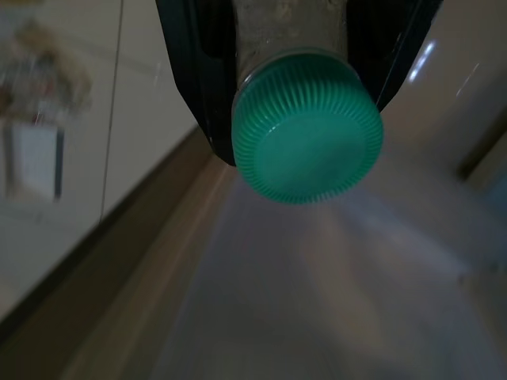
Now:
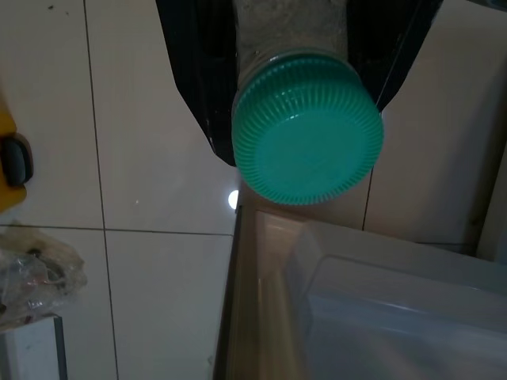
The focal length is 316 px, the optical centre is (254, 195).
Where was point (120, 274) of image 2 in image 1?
[123, 107]
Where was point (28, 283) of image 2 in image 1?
[38, 83]
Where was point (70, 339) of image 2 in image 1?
[68, 153]
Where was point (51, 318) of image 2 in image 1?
[55, 130]
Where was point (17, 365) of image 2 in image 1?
[21, 160]
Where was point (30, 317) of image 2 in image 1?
[37, 116]
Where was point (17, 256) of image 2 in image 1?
[30, 54]
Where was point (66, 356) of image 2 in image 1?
[63, 168]
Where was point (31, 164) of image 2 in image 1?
out of view
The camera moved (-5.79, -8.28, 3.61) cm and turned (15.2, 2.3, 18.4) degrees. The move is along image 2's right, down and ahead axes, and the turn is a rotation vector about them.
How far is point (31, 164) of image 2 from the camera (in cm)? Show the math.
Match in image 1: out of view, so can't triangulate
Depth ≈ 66.9 cm
